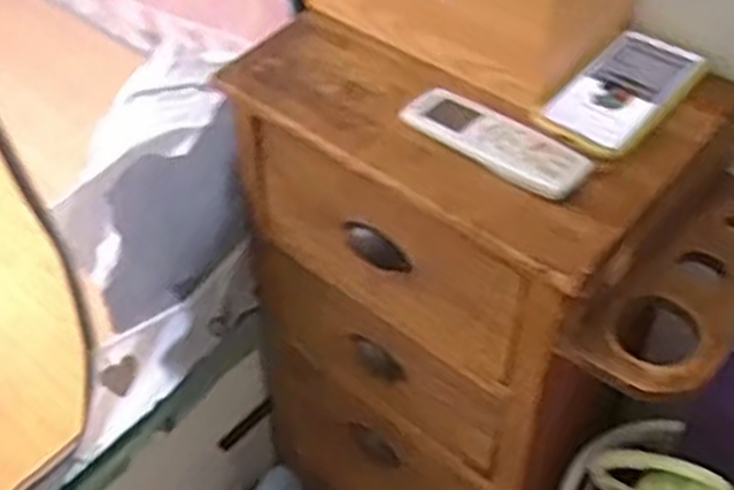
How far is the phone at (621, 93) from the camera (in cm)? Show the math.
Edge pixels: (573, 143), (678, 46)
True size parallel to the image plane ≈ 12.5 cm
Size in the image = √((678 − 573)² + (143 − 46)²) = 143 px
Focal length ≈ 920 px
Distance from the camera = focal length × true size / size in the image = 920 × 12.5 / 143 = 80.4 cm
